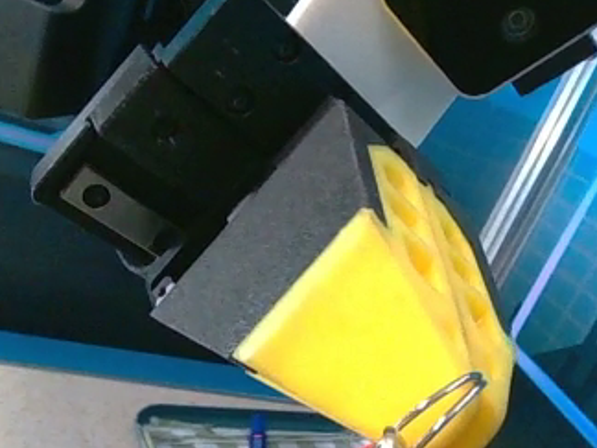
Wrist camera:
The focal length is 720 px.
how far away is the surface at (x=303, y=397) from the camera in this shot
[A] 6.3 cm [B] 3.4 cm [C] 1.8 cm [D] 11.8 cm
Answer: [D]
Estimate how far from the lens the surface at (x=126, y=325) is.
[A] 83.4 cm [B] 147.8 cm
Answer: [A]
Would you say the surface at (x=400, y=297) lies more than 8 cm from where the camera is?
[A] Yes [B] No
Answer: [A]
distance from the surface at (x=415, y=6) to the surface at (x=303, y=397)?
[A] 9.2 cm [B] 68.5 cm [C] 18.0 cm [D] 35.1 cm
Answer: [A]
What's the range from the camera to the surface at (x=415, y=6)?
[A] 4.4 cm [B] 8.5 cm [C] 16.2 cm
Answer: [C]
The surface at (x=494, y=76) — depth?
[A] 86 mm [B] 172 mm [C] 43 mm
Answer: [B]
